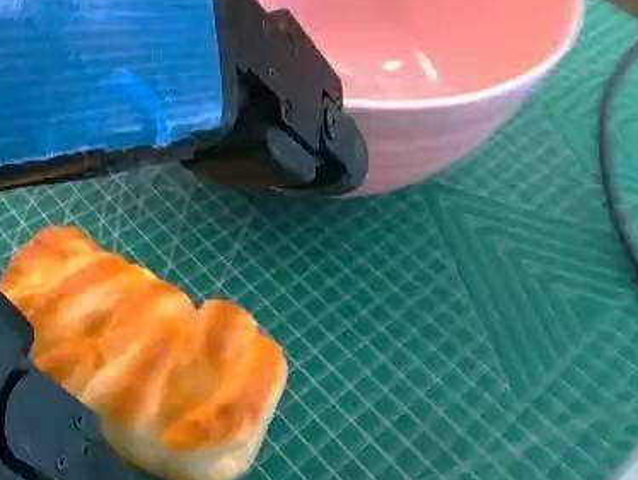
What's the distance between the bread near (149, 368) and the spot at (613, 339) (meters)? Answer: roughly 0.185 meters
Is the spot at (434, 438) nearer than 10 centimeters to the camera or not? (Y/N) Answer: N
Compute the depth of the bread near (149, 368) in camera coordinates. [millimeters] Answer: roughly 205 millimeters
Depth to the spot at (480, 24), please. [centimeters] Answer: roughly 32.9 centimeters
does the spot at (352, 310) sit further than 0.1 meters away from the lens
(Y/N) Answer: Y
